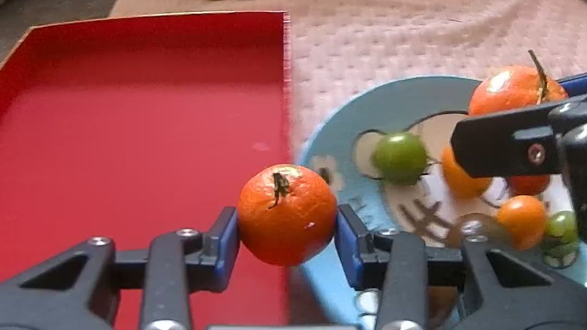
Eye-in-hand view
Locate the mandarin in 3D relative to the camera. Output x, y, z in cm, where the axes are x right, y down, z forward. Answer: (0.1, 3.3, 13.5)
